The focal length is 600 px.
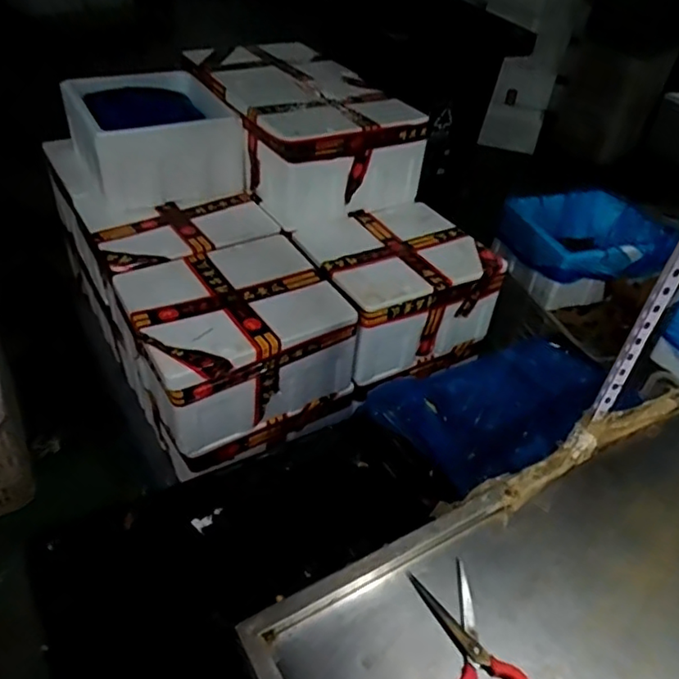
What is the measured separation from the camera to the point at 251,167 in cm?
171.1

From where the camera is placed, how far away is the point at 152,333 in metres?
1.28

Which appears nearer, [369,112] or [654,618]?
[654,618]

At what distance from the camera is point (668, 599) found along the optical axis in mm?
658

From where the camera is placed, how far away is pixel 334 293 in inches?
54.96

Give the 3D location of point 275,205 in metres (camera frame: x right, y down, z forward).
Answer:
(-0.175, -0.365, 1.637)

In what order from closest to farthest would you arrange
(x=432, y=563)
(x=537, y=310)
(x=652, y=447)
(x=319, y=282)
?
(x=432, y=563), (x=652, y=447), (x=319, y=282), (x=537, y=310)

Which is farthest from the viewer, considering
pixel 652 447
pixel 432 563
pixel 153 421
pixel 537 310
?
pixel 537 310

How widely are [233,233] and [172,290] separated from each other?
0.28m

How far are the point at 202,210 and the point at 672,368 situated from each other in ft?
4.07

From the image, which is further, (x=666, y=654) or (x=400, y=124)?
(x=400, y=124)

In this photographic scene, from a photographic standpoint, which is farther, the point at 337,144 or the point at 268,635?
the point at 337,144

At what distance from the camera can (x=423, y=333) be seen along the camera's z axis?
1519mm

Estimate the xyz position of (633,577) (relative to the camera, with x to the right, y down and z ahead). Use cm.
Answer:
(33.3, 26.9, 67.5)

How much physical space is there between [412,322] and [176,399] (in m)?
0.59

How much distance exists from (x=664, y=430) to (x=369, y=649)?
533mm

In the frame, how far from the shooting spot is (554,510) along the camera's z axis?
72.6 cm

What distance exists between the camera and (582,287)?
1890mm

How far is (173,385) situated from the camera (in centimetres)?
120.0

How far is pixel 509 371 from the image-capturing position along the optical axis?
50.45 inches

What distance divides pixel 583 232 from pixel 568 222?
65 millimetres

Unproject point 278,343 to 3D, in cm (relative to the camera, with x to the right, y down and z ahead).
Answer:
(-13.0, 0.8, 126.8)

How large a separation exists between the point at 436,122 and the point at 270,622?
1893 mm
